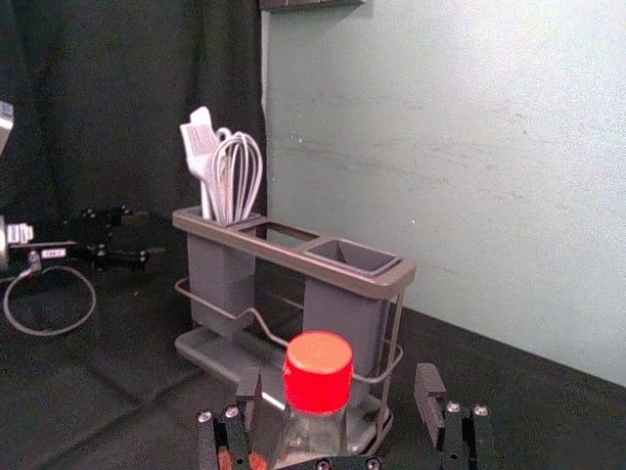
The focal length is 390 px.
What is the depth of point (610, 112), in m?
0.60
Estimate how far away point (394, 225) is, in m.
0.87
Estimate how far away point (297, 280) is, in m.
0.63
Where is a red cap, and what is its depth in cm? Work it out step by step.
Location: (318, 361)
Opposite edges: (318, 331), (318, 412)
Apparent size = 412 - 331 = 81 px
True size ≈ 3.4 cm
Distance from the camera = focal length · true size / apparent size = 390 · 3.4 / 81 = 16.4 cm
